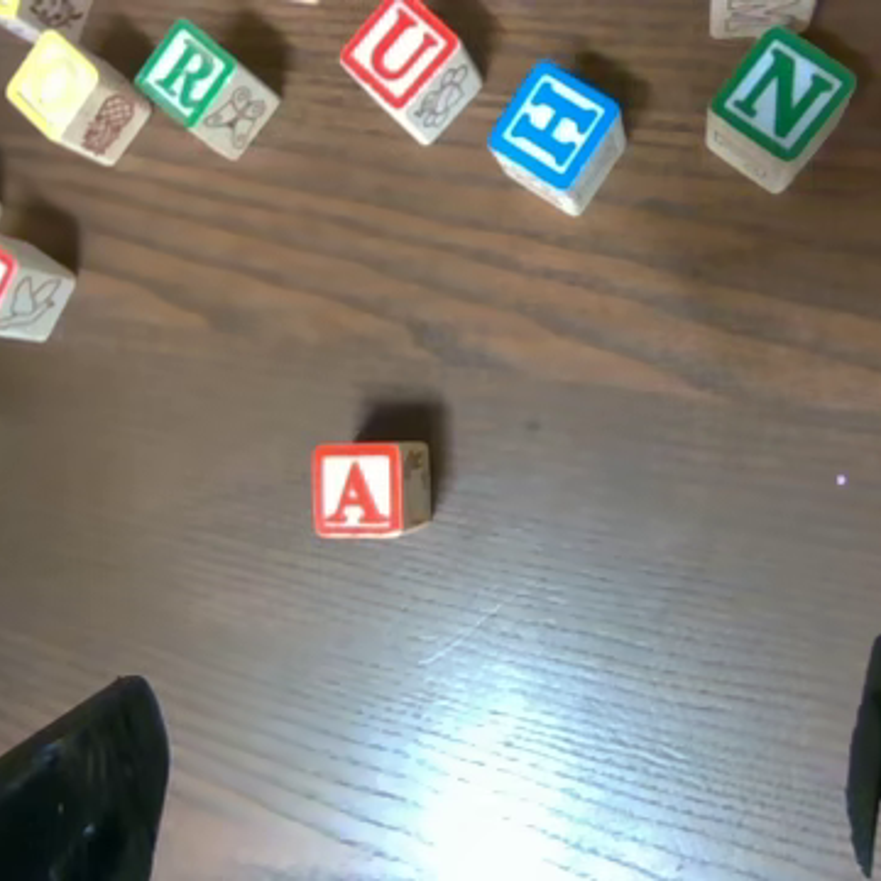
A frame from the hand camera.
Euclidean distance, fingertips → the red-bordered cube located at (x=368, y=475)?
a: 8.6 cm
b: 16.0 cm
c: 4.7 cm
b: 16.0 cm
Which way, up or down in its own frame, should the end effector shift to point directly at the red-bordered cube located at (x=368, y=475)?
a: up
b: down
b: down
